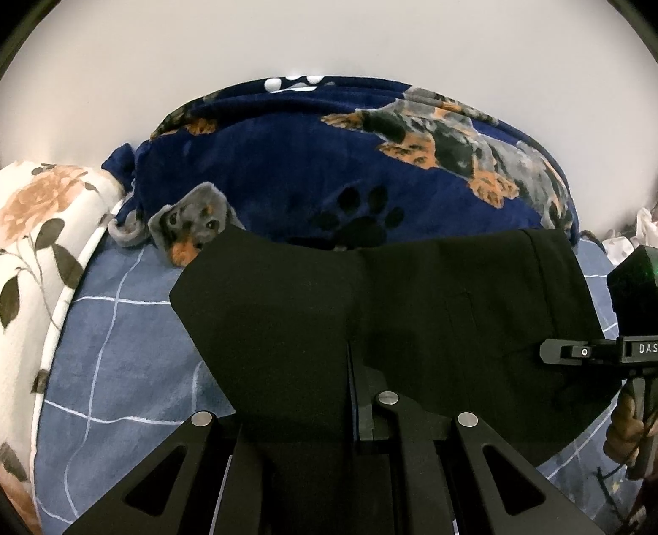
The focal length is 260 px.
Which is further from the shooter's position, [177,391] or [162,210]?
[162,210]

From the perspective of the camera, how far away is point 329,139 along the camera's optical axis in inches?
8.87

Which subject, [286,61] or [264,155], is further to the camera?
[286,61]

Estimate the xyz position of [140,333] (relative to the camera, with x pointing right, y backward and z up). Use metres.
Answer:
(-0.174, -0.187, -0.059)

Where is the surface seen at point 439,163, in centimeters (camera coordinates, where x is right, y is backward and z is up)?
(11.2, -23.6, 10.8)

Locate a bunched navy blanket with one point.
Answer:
(290, 163)

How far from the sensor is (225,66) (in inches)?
10.08

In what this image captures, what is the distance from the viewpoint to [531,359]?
4.82 inches

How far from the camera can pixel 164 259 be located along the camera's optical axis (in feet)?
0.802

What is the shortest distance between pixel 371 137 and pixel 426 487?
0.262 meters

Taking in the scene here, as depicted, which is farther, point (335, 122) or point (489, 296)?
point (335, 122)

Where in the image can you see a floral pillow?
[33,246]

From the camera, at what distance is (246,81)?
27.8 centimetres

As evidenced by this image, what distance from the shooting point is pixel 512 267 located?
0.498ft

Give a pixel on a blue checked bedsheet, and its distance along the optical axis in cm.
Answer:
(121, 351), 17.1 cm

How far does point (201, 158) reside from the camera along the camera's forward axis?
243 mm

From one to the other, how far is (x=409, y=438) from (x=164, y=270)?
10.58 inches

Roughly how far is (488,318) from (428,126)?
0.228 m

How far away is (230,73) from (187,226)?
23.1cm

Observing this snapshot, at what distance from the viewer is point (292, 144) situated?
0.731 ft
